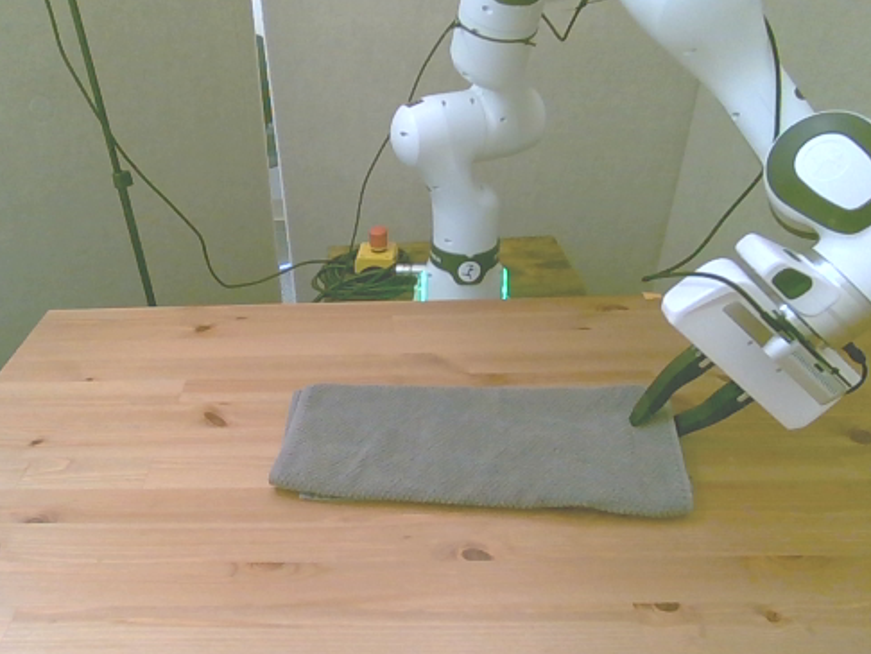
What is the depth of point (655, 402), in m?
0.688
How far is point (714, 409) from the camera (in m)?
0.688
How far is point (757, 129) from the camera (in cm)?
71.9
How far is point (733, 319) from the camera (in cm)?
62.9
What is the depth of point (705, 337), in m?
0.640
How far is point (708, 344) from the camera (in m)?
0.644
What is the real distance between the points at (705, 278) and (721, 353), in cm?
7.5
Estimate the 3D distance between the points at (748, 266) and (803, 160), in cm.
9.7
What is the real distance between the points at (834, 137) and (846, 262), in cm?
10.5
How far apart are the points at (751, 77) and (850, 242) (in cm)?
22.3
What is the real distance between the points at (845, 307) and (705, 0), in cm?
30.6
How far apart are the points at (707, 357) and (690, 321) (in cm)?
5.0
